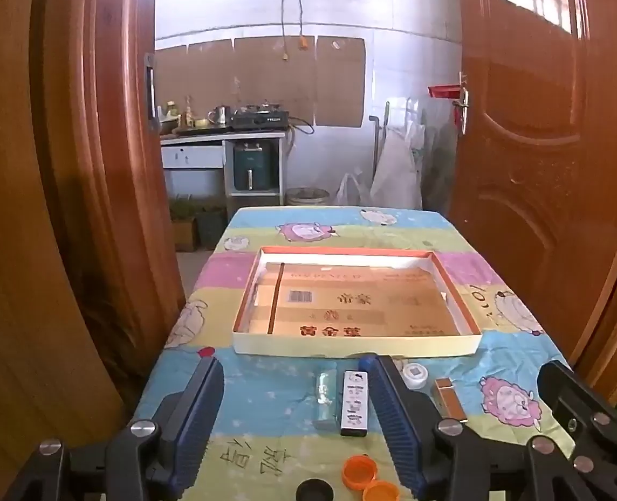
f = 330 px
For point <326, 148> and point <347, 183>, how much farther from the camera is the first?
66cm
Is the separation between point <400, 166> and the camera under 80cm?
no
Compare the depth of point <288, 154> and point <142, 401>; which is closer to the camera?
point <142, 401>
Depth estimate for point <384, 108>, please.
215cm
